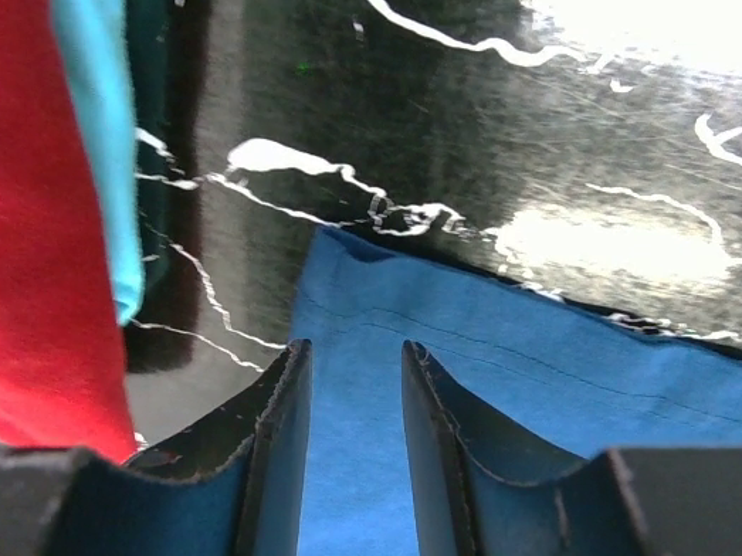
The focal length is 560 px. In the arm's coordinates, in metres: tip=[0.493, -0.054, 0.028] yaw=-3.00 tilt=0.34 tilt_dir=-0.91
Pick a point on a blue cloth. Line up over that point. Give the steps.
Blue cloth: pixel (590, 383)
Going straight down, the gripper lands at: (363, 325)
Gap right in the image ≈ 0.067 m
Gap up in the image ≈ -0.018 m
Image right, in the arm's axes = (cos(yaw), sin(yaw)) = (cos(-3.00), sin(-3.00)) = (-0.990, -0.141)
Image up, in the arm's axes = (-sin(yaw), cos(yaw)) = (0.141, -0.990)
Move = gap right × image right + gap up × image up = 0.067 × (-0.990, -0.141) + (-0.018) × (0.141, -0.990) = (-0.069, 0.008) m
Goal = tip + move = (0.493, -0.054) + (-0.069, 0.008) = (0.424, -0.046) m
Length of the move = √((-0.069)² + 0.008²) = 0.069 m
Already lined up (within 0.02 m)? 0.069 ≥ 0.02, so no
